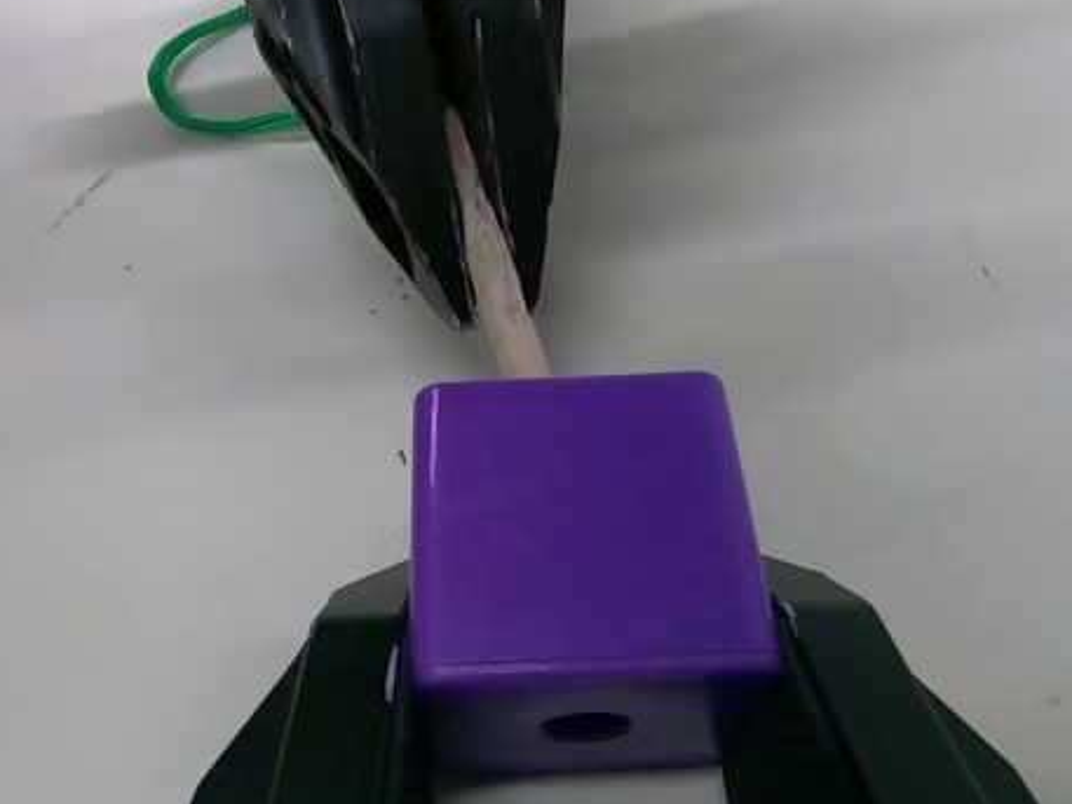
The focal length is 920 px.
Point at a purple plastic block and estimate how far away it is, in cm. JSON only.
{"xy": [589, 601], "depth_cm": 7.1}
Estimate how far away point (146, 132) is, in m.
0.15
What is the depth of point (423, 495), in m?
0.08
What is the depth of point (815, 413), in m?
0.12
